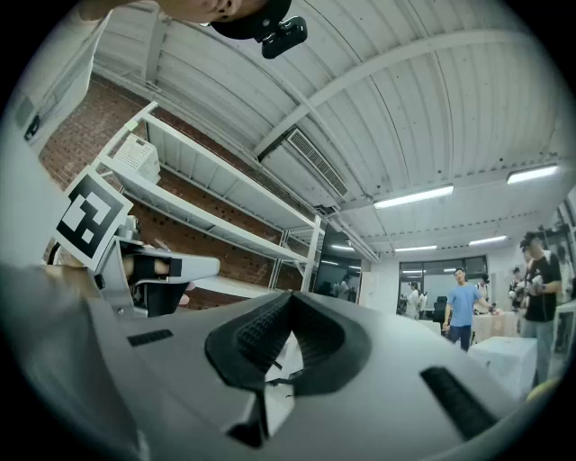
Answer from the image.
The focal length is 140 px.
Of pixel (370, 212) and pixel (362, 114), the one nearer the lens is pixel (362, 114).
Pixel (344, 158) and pixel (340, 195) sit about fifty-eight centimetres from each other.
From the camera's viewpoint, the farther of pixel (344, 158) and pixel (340, 195) is pixel (340, 195).
